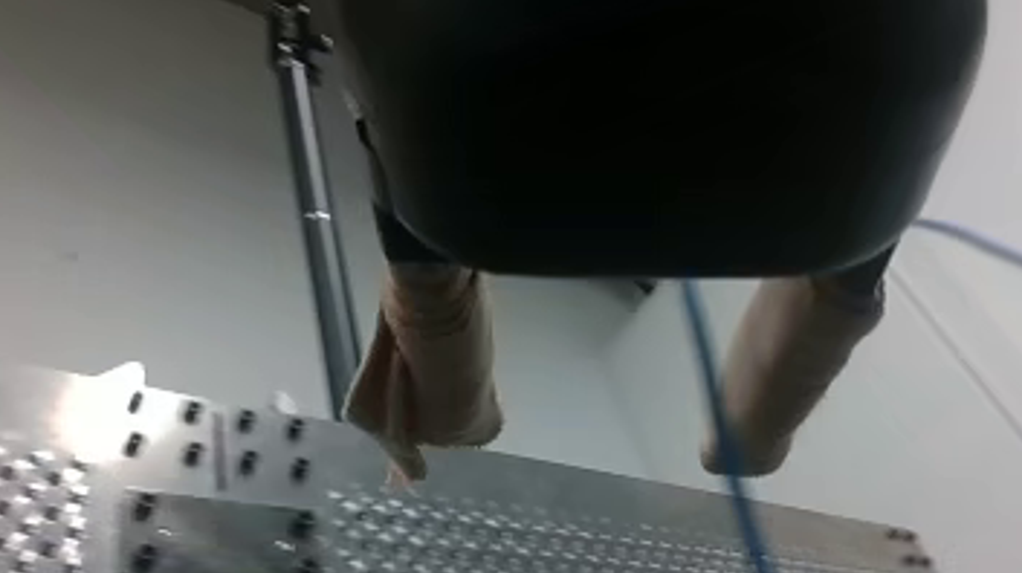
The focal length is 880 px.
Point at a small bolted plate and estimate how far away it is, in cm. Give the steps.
Position in the image: (198, 542)
Opposite edges: (121, 534), (317, 549)
Apparent size = √((317 − 121)² + (549 − 534)²) = 197 px
Real size ≈ 9.8 cm
Distance from the camera = focal length × real size ÷ apparent size = 880 × 9.8 ÷ 197 = 43.8 cm
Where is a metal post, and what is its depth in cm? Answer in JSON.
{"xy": [293, 39], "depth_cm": 91.0}
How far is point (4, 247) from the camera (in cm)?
138.2
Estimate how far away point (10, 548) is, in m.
0.395
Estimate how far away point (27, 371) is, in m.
0.461
